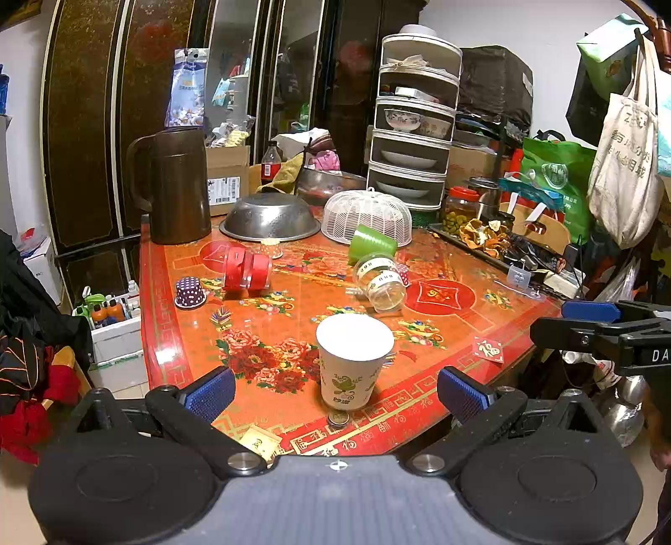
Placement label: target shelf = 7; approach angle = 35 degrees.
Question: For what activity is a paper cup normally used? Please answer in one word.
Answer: Drinking

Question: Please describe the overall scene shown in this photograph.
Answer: The photograph shows a cluttered indoor room centred on a red and orange table with a floral pattern. Cups, a dark brown jug, a metal bowl and a white mesh cover are on the table, with stacked storage tiers, bags and dark cabinets behind it. Black gripper parts with blue pads are visible in the foreground.

Question: Could you check which is nearer to the camera, the red patterned table seen at (445, 310) or the white paper cup seen at (352, 361)?
Answer: the white paper cup

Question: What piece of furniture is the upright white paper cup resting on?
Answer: The paper cup is resting on a table.

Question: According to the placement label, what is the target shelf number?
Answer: Shelf 7

